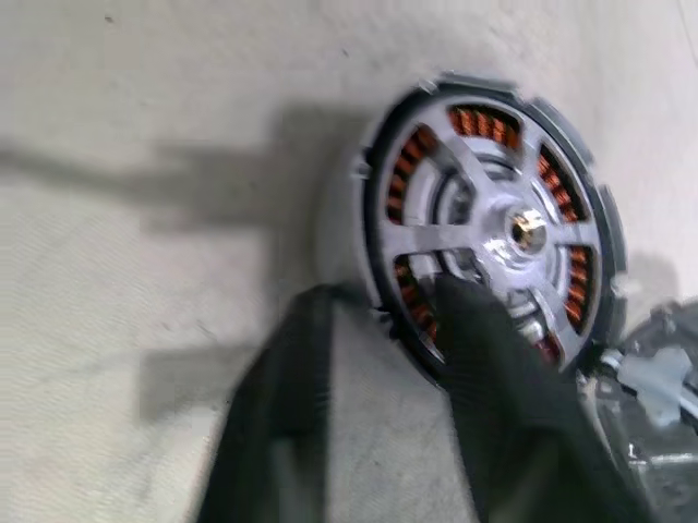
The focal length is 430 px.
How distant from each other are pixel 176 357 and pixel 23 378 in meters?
0.030

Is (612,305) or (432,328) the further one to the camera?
(612,305)

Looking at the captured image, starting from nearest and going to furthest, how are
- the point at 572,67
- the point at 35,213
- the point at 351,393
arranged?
the point at 35,213 → the point at 351,393 → the point at 572,67

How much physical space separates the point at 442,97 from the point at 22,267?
10.5 cm

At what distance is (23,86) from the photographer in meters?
0.095

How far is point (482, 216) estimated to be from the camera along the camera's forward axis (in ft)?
0.345

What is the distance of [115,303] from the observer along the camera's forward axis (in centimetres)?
9.7

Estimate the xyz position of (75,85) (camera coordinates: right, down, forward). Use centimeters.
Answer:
(-6.3, -4.1, 10.0)

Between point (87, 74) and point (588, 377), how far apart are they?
0.469 feet

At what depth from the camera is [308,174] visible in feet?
0.401

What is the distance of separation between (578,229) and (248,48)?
10.6 centimetres

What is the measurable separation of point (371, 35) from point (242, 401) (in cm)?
12.5

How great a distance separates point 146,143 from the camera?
0.343 feet

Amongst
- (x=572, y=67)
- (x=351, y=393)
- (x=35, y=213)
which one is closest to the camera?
(x=35, y=213)

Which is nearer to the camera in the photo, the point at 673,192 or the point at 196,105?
the point at 196,105

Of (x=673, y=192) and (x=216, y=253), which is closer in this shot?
(x=216, y=253)

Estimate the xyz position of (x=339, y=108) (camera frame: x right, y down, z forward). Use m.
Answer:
(-0.002, -0.046, 0.131)

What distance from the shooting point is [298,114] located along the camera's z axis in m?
0.124

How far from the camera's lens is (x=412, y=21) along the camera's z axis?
0.152 metres

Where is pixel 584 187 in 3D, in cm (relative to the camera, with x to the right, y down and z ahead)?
(6.9, -2.1, 12.3)

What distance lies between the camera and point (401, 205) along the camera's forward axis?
103 millimetres

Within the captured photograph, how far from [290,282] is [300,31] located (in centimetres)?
7.7

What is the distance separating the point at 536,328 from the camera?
4.38 inches
